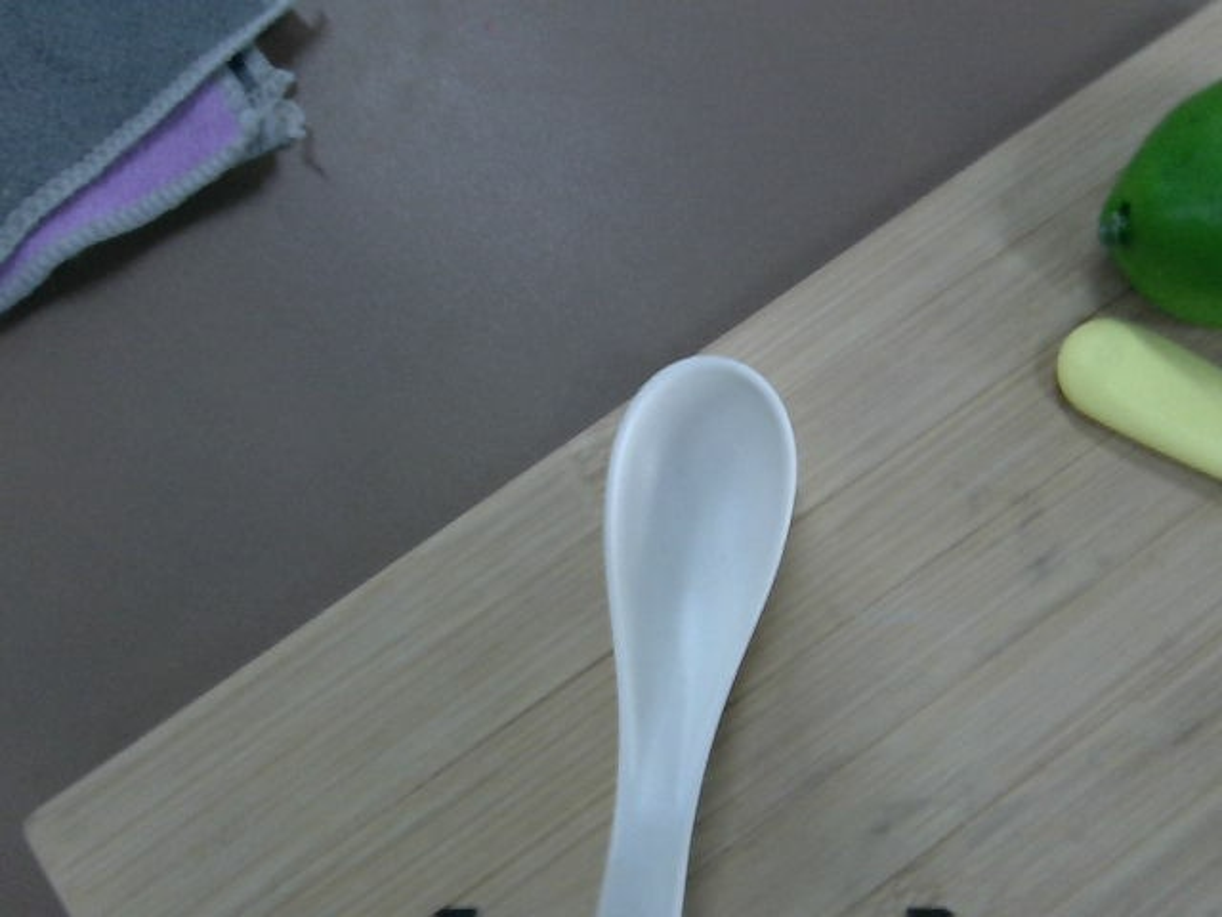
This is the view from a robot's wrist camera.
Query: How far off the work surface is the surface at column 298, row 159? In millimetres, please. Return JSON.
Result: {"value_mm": 0}
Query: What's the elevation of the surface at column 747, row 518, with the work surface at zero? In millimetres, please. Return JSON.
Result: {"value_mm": 25}
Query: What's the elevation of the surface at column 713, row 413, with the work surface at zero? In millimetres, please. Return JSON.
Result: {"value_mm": 30}
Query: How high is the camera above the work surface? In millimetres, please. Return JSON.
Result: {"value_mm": 201}
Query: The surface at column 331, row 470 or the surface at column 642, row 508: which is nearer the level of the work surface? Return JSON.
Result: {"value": "surface at column 331, row 470"}
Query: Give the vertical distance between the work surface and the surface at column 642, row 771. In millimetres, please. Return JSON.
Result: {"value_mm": 29}
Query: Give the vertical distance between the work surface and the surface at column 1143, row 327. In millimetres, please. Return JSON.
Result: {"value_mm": 22}
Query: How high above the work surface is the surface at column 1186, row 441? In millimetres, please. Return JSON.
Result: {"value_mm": 22}
